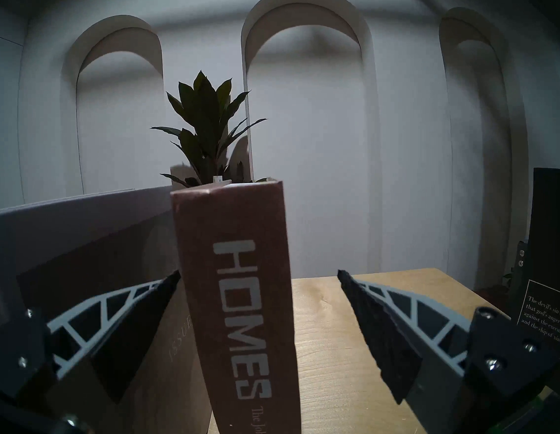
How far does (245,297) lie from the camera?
0.088 meters

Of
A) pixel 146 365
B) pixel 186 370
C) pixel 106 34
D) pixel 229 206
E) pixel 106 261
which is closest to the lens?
pixel 229 206

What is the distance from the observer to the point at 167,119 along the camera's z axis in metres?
1.423

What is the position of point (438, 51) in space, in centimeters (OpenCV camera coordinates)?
(104.4, -106.7, 134.3)

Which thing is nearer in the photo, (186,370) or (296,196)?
(186,370)

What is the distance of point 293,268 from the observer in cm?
173.7

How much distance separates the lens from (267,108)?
1.552 metres

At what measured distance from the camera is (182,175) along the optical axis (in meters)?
1.415

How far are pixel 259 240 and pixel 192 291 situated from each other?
32mm

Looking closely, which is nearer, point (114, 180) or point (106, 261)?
point (106, 261)

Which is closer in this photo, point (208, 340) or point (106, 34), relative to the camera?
point (208, 340)

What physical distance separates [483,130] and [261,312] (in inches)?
90.86

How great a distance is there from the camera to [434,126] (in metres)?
1.424

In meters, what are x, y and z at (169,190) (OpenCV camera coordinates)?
(-0.096, -0.023, 0.199)

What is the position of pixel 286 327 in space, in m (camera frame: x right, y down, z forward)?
(0.003, 0.043, 0.092)

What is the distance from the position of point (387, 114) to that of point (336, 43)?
61.5 cm

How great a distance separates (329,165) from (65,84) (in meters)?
1.950

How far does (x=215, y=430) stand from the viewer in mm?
230

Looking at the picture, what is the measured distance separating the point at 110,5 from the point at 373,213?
229.1 centimetres

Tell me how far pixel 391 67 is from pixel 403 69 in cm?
8.0

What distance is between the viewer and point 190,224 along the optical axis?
0.081 m

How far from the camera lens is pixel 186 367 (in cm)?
20.3

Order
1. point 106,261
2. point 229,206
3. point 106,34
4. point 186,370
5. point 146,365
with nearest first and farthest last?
point 229,206 → point 106,261 → point 146,365 → point 186,370 → point 106,34
